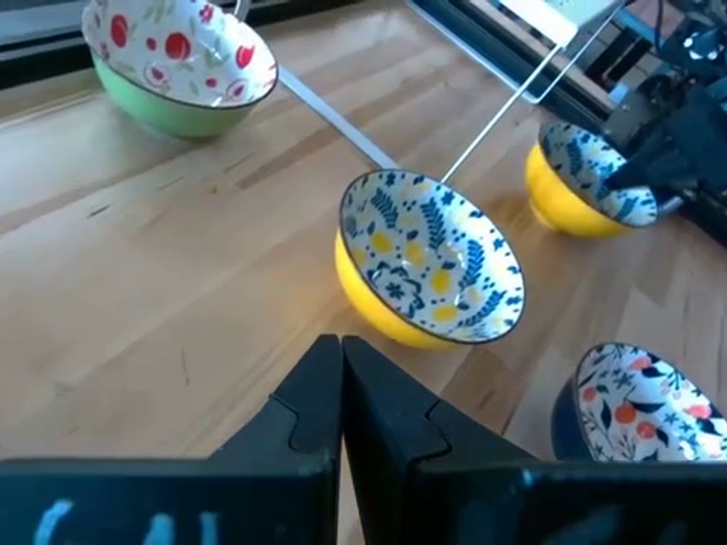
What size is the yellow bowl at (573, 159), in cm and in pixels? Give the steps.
Real span ≈ 12.4 cm
Edges: (528, 159), (654, 222)
Apparent span = √((654 − 528)² + (222 − 159)²) = 141 px
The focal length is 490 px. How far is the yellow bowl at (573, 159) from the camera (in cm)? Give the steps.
Distance from the camera = focal length × real span ÷ apparent span = 490 × 12.4 ÷ 141 = 43.1 cm
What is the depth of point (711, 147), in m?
0.336
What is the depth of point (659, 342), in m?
0.403
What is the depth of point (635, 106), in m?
0.623
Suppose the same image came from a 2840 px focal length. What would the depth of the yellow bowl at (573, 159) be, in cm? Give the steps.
Distance from the camera = focal length × real span ÷ apparent span = 2840 × 12.4 ÷ 141 = 249.8 cm
